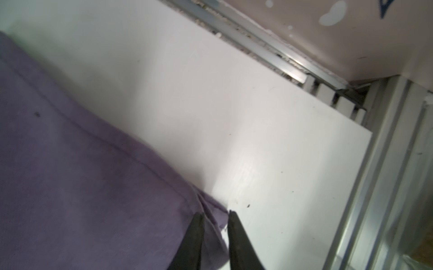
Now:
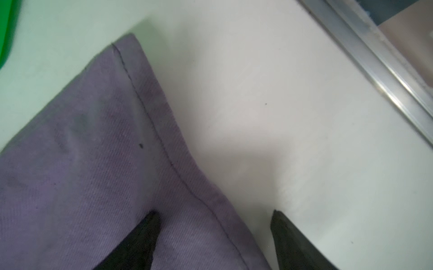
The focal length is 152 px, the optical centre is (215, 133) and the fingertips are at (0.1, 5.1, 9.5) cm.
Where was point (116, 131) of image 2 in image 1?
[10, 113]
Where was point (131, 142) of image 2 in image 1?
[26, 117]
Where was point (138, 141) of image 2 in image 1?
[33, 111]
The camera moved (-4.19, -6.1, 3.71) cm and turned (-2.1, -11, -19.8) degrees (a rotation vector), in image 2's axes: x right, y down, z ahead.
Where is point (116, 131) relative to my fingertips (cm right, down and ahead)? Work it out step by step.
Same point in image 1: (10, 113)
Lens distortion: small
Corrected for the turn = (10, 113) rotated by (2.1, 11, 19.8) degrees = (89, 60)
Parallax in y = 60 - 131 = -71 px
Pixels from centre = 60 - 133 = -73 px
Depth = (focal length · move down - pixels from centre · move ahead) / parallax = (152 · (-6.1) - (-73) · 3.71) / (-71) = (-927.2 - (-270.83)) / (-71) = -656.37 / (-71) = 9.2 cm
Right of the camera = (x - centre x) · depth / focal length = (116 - 215) · 9.2 / 152 = -6.0 cm
Down from the camera = (y - centre y) · depth / focal length = (131 - 133) · 9.2 / 152 = -0.1 cm
Offset = (right, down, depth) - fingertips = (-6.0, -0.1, 9.2) - (0.1, 5.1, 9.5) = (-6.1, -5.2, -0.3) cm
Would the fingertips close on that exact spot? no
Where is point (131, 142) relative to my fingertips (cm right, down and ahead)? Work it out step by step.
Same point in image 1: (26, 117)
Lens distortion: small
Corrected for the turn = (26, 117) rotated by (2.1, 11, 19.8) degrees = (98, 66)
Parallax in y = 66 - 142 = -76 px
Pixels from centre = 66 - 133 = -67 px
Depth = (focal length · move down - pixels from centre · move ahead) / parallax = (152 · (-6.1) - (-67) · 3.71) / (-76) = (-927.2 - (-248.57)) / (-76) = -678.63 / (-76) = 8.9 cm
Right of the camera = (x - centre x) · depth / focal length = (131 - 215) · 8.9 / 152 = -4.9 cm
Down from the camera = (y - centre y) · depth / focal length = (142 - 133) · 8.9 / 152 = 0.5 cm
Offset = (right, down, depth) - fingertips = (-4.9, 0.5, 8.9) - (0.1, 5.1, 9.5) = (-5.0, -4.6, -0.6) cm
Would the fingertips close on that exact spot? no
